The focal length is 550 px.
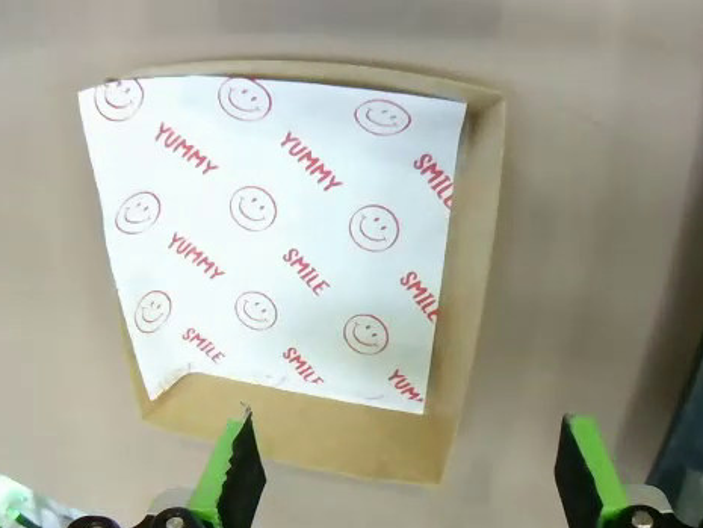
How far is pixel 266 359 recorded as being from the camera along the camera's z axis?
0.751 ft

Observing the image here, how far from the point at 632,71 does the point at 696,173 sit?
1.67 inches

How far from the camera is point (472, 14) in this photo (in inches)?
6.45

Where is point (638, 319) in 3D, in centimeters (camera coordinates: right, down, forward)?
(10.8, 2.1, 18.7)

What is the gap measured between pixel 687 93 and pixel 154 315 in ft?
0.704

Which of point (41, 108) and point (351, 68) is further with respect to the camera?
point (41, 108)

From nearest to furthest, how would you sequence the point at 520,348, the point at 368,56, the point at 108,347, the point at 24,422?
the point at 368,56
the point at 520,348
the point at 108,347
the point at 24,422

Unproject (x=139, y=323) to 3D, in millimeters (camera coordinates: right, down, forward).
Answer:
(-84, 23, 206)

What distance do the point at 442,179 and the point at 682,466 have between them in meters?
0.161

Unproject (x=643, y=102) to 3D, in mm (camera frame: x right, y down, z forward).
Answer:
(96, -55, 160)

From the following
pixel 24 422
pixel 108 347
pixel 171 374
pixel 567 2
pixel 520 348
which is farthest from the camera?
pixel 24 422

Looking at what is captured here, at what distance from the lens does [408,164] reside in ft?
0.604

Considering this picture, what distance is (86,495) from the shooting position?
30.6 cm

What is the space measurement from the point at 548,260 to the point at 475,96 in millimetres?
64

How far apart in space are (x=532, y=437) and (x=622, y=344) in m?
0.057

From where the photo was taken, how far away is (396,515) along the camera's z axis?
24.9 centimetres

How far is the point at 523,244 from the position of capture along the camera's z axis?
0.187 metres

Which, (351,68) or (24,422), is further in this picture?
(24,422)

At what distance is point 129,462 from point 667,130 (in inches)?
12.05

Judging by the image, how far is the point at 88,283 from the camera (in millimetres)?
239

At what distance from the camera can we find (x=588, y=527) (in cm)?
9.6

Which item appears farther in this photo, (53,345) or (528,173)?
(53,345)

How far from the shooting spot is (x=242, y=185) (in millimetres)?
193
